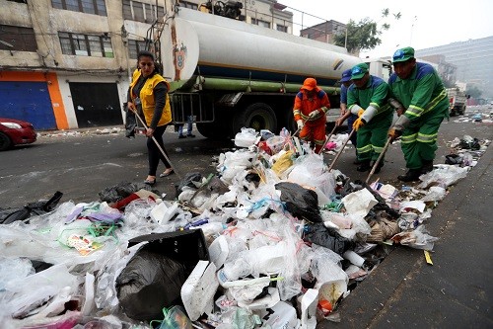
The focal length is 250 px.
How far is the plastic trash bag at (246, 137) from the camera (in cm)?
359.6
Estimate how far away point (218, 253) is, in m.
1.549
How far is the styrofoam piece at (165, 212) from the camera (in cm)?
211.1
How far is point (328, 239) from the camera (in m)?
1.662
